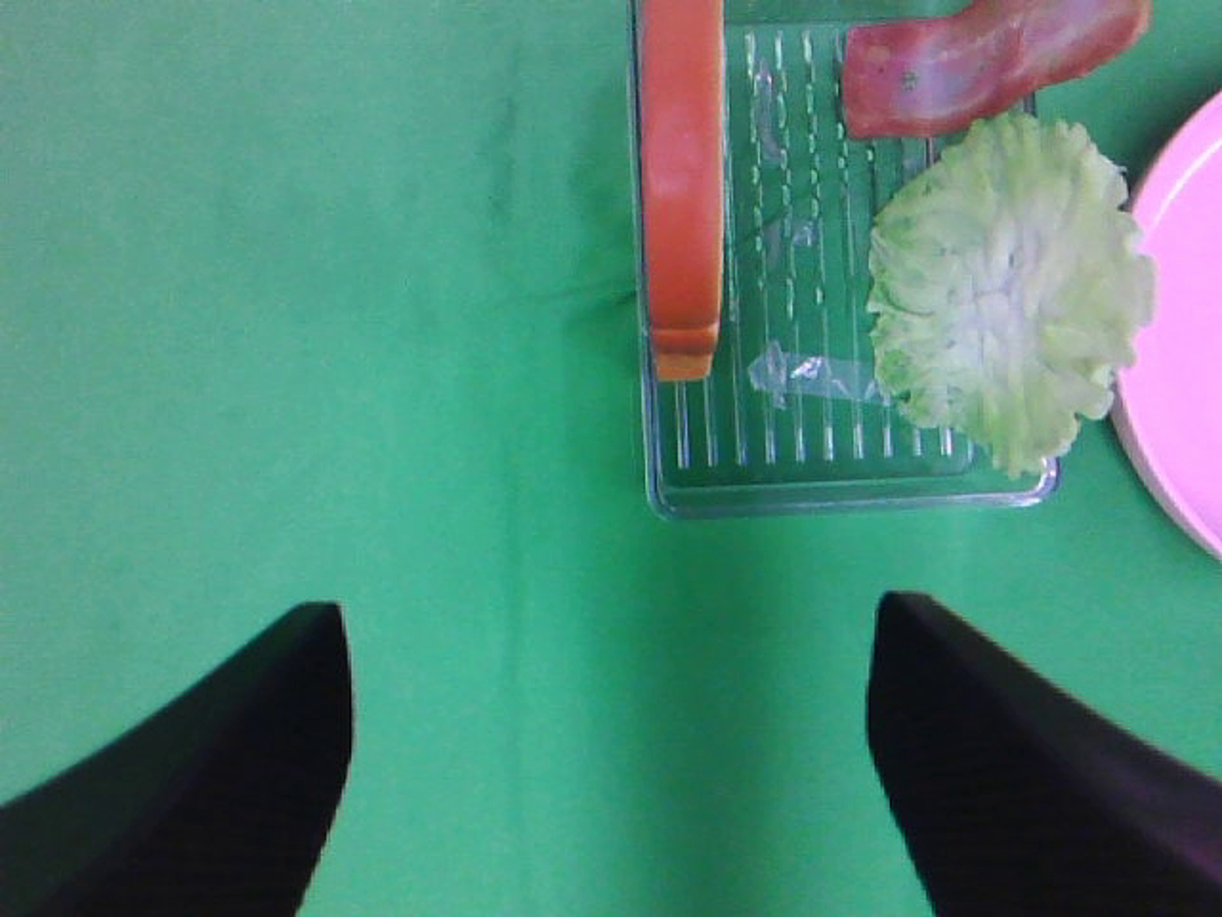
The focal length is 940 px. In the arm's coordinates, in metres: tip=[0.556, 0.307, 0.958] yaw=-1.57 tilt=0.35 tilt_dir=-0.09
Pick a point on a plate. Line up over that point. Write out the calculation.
Plate: pixel (1169, 400)
Going straight down, the gripper lands at: (572, 493)
Offset right in the image ≈ 0.219 m
Offset up in the image ≈ 0.039 m
Image right, in the arm's axes = (cos(yaw), sin(yaw)) = (cos(-1.57), sin(-1.57)) = (0.001, -1.000)
Image up, in the arm's axes = (-sin(yaw), cos(yaw)) = (1.000, 0.001)
Move = offset right × image right + offset up × image up = 0.219 × (0.001, -1.000) + 0.039 × (1.000, 0.001) = (0.039, -0.219) m
Target = tip + move = (0.556, 0.307) + (0.039, -0.219) = (0.595, 0.088) m
Length of the move = √(0.039² + (-0.219)²) = 0.222 m
Lined up before the move (within 0.02 m)? 0.222 ≥ 0.02, so no
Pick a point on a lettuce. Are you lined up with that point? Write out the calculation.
Lettuce: pixel (1012, 295)
Going straight down, the gripper lands at: (572, 493)
Offset right in the image ≈ 0.147 m
Offset up in the image ≈ 0.073 m
Image right, in the arm's axes = (cos(yaw), sin(yaw)) = (cos(-1.57), sin(-1.57)) = (0.001, -1.000)
Image up, in the arm's axes = (-sin(yaw), cos(yaw)) = (1.000, 0.001)
Move = offset right × image right + offset up × image up = 0.147 × (0.001, -1.000) + 0.073 × (1.000, 0.001) = (0.073, -0.147) m
Target = tip + move = (0.556, 0.307) + (0.073, -0.147) = (0.629, 0.160) m
Length of the move = √(0.073² + (-0.147)²) = 0.164 m
Lined up (within 0.02 m)? 0.164 ≥ 0.02, so no
